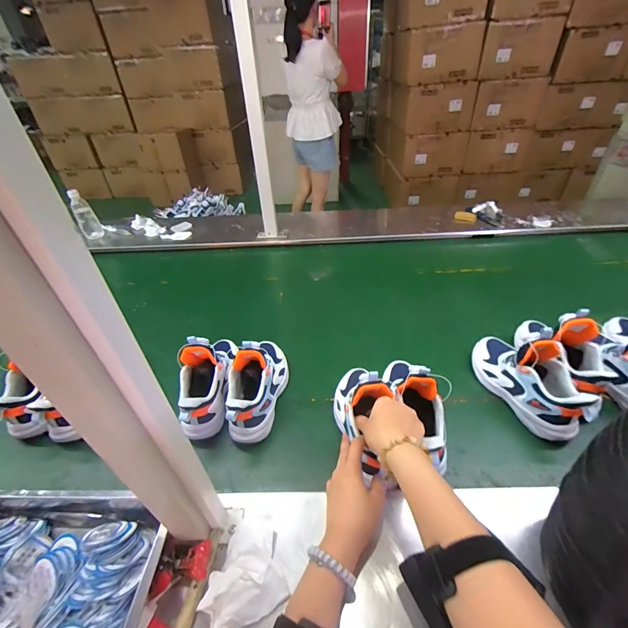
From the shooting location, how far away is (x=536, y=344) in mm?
521

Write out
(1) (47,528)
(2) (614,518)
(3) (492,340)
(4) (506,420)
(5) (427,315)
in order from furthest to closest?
(5) (427,315), (3) (492,340), (4) (506,420), (1) (47,528), (2) (614,518)

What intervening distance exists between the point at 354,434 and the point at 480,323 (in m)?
0.501

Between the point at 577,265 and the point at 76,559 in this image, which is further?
the point at 577,265

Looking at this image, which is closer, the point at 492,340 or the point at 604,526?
the point at 604,526

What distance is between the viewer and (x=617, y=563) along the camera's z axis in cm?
29.0

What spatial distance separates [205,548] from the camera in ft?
1.292

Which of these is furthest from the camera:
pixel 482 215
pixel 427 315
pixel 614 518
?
pixel 482 215

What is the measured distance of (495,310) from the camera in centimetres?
82.3

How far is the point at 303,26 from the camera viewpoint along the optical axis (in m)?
1.578

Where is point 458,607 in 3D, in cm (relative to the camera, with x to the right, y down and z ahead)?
(11.4, 23.3, 25.6)

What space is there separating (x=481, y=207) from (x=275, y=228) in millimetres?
740

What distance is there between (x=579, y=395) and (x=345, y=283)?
594mm

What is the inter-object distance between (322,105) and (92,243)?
1367 millimetres

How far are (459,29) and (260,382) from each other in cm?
274.8

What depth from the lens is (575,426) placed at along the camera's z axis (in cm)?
50.1

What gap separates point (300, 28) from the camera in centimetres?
158.5

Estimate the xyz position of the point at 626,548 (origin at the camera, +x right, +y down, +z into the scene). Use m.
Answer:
(0.274, 0.205, 0.282)

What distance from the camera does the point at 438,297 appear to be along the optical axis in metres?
0.882

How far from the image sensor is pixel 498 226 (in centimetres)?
108.0

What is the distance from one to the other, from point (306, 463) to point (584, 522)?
0.349 meters

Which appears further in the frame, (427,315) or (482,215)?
(482,215)

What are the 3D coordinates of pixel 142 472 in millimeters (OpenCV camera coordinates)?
(-194, 180, 364)
